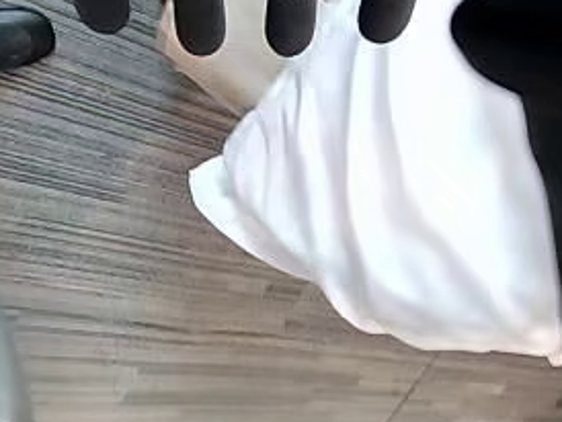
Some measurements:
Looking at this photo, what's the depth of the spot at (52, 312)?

83.5 centimeters.

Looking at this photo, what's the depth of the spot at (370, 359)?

119.5 centimeters.

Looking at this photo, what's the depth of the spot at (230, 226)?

42.7 centimeters.

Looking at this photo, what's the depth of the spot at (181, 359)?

98.6 centimeters.

